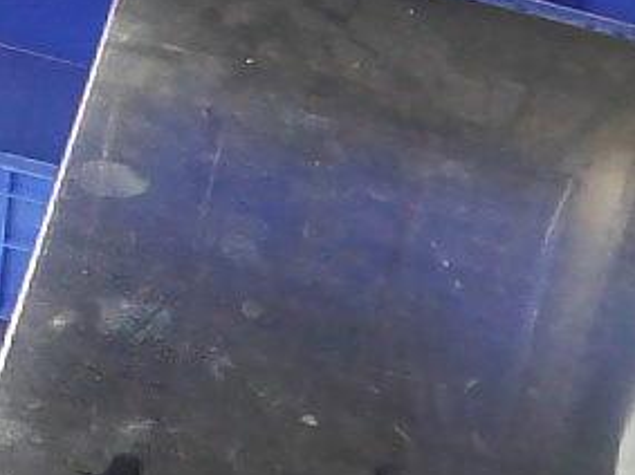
the spot at [102, 113] distance to camera (centimeters) ... 40.6
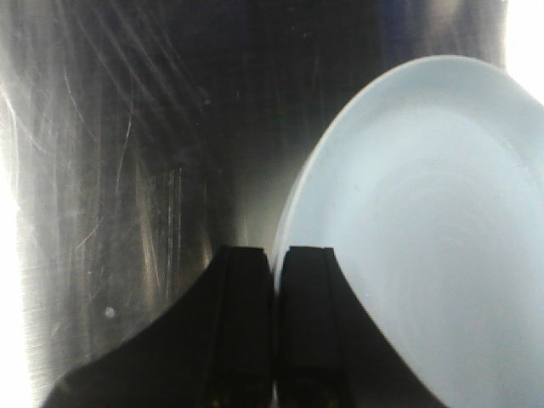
the spot at [65, 190] distance to camera (centimeters) ... 18.2
